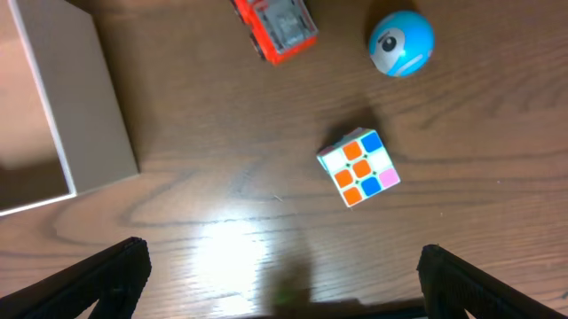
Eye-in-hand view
Prompt: If someone wants the gripper to back off from the colour cube at (356, 160), which way, left or right, should they move it in the camera's view?
Response: left

Prompt: Suppose you tipped the photo onto its side so its top edge faced right. Which of the red vehicle at (279, 21) or the colour cube at (356, 160) would sit nearer the left edge?
Response: the colour cube

